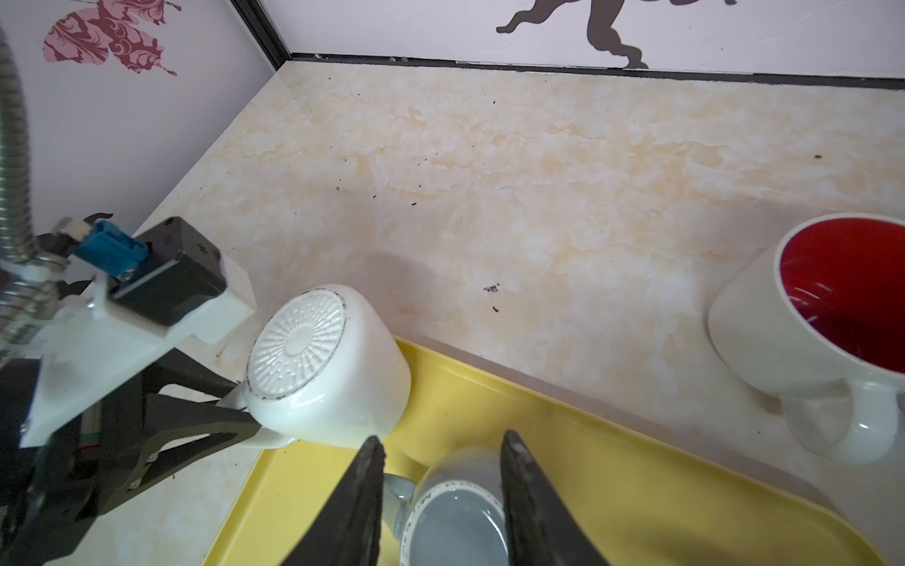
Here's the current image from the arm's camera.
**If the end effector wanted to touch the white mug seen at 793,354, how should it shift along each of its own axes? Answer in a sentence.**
In the end effector's frame, the offset from the fingertips to the white mug seen at 793,354 is 18.7cm right, 2.4cm down and 7.2cm forward.

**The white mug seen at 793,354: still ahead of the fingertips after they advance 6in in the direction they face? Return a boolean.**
false

